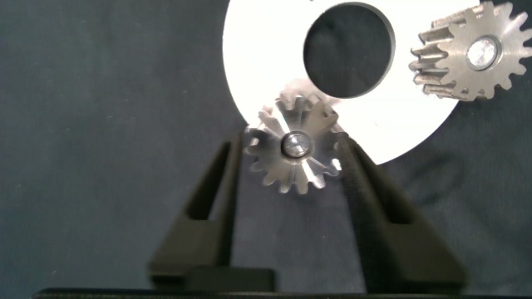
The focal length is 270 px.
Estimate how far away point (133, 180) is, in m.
0.178
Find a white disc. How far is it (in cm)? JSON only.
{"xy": [391, 117], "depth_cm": 16.0}
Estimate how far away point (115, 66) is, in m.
0.159
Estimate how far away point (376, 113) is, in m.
0.159
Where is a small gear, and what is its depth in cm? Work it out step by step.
Location: (293, 134)
Edge pixels: (291, 186), (295, 98)
Size in the image = sqrt((295 - 291)**2 + (186 - 98)**2) = 88 px
True size ~ 4.1 cm
Distance = focal length * true size / size in the image = 270 * 4.1 / 88 = 12.6 cm
